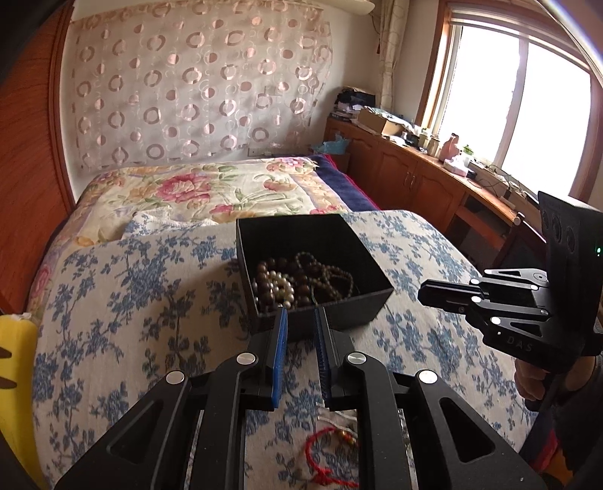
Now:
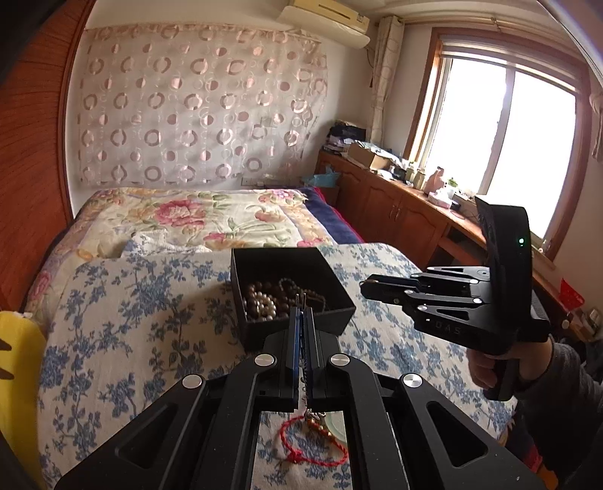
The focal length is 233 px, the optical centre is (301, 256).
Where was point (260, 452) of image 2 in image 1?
[281, 473]
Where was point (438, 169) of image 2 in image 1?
[453, 135]
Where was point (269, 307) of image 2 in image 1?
[286, 290]
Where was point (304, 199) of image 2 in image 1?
[315, 166]
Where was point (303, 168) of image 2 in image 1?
[311, 135]
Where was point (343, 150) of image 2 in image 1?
[352, 117]
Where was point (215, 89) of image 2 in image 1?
[214, 61]
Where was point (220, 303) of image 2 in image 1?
[226, 287]
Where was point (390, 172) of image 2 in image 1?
[403, 138]
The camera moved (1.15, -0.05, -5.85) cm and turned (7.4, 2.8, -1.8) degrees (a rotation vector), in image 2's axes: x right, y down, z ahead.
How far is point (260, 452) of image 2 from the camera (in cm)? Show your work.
In image 1: (281, 473)
Lens distortion: too large to triangulate
Depth ≈ 15.1 cm
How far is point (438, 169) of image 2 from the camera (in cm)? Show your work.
In image 1: (453, 135)
Lens distortion: too large to triangulate
Depth ≈ 139.1 cm
